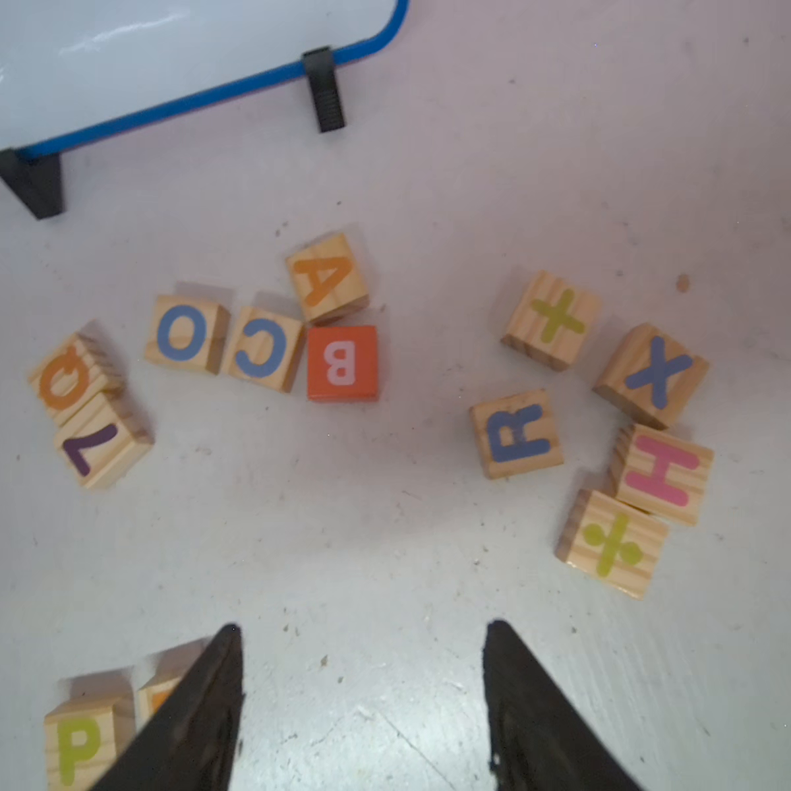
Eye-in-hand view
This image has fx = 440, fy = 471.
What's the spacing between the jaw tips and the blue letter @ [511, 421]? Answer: ~11.2 centimeters
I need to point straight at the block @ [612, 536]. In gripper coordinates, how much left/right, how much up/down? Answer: right by 9.3 centimeters, down by 3.7 centimeters
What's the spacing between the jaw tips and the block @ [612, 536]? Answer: ~12.3 centimeters
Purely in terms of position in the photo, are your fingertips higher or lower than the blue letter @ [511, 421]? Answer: lower
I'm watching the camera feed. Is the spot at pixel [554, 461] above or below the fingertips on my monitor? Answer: above
